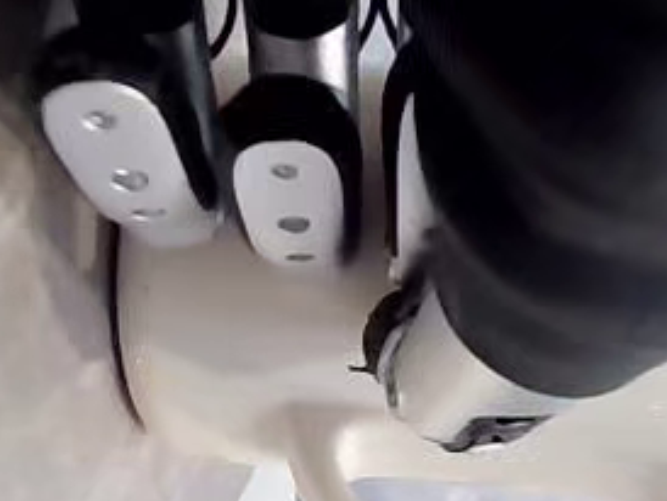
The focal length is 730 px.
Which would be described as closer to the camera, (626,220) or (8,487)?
(626,220)

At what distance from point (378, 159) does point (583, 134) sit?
0.080 meters

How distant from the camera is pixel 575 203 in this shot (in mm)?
55

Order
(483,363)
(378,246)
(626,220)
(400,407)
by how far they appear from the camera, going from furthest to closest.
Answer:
1. (378,246)
2. (400,407)
3. (483,363)
4. (626,220)

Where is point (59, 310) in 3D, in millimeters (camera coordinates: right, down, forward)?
(-36, 8, 100)

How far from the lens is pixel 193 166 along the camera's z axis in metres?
0.110

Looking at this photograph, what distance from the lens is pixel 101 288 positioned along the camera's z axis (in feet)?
0.379

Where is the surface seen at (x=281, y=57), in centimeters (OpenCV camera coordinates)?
(-0.7, -2.7, 10.6)

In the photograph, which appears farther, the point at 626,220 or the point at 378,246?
the point at 378,246

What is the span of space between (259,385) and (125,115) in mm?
59

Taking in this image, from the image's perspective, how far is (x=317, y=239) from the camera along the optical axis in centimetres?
11.8

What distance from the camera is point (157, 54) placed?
9.5 centimetres

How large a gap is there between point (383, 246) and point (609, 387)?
0.057m

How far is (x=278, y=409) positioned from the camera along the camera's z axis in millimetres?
138

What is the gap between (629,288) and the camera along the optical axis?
0.059 metres

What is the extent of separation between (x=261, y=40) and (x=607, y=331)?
2.52 inches

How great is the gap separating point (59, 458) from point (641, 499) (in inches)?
4.88

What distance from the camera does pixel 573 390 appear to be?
0.079m

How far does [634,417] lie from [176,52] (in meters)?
0.104

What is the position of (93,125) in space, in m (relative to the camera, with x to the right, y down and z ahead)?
(-0.030, -0.016, 0.098)

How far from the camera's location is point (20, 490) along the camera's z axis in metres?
0.089

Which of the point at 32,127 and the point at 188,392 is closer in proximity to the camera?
the point at 32,127

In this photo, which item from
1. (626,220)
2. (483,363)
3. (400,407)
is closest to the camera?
(626,220)
